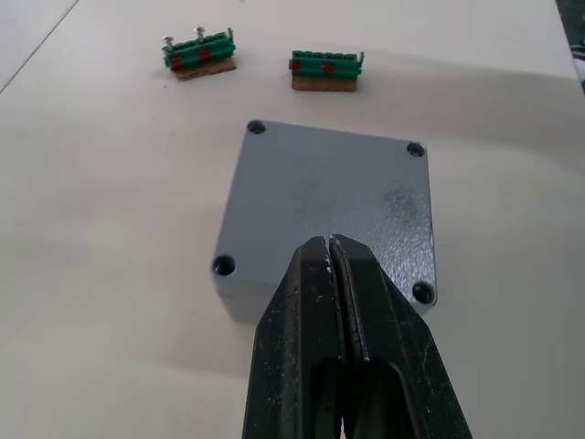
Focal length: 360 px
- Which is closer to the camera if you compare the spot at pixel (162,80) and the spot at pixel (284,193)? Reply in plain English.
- Of the spot at pixel (162,80) and the spot at pixel (284,193), nearest the camera position is the spot at pixel (284,193).
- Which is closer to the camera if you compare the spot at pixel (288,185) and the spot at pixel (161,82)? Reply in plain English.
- Of the spot at pixel (288,185) and the spot at pixel (161,82), nearest the camera position is the spot at pixel (288,185).
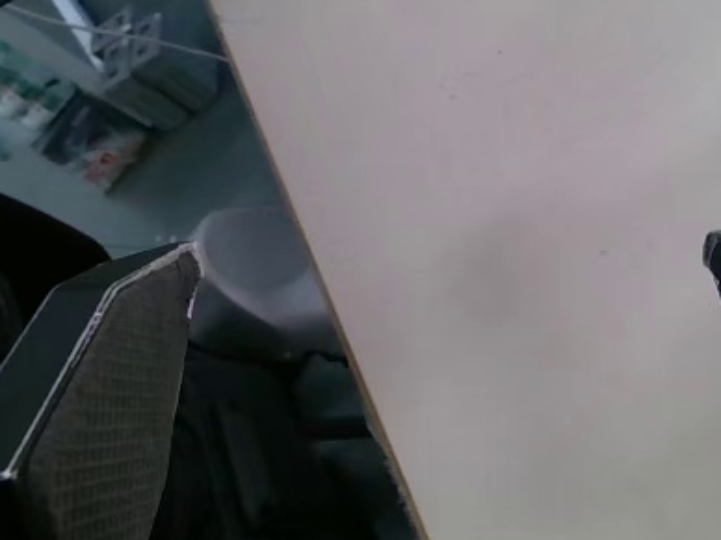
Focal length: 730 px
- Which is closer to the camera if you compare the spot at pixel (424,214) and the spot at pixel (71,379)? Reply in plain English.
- Of the spot at pixel (424,214) and the spot at pixel (71,379), nearest the camera position is the spot at pixel (71,379).
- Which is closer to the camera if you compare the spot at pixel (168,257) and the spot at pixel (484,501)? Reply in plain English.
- Of the spot at pixel (168,257) and the spot at pixel (484,501), nearest the camera position is the spot at pixel (168,257).
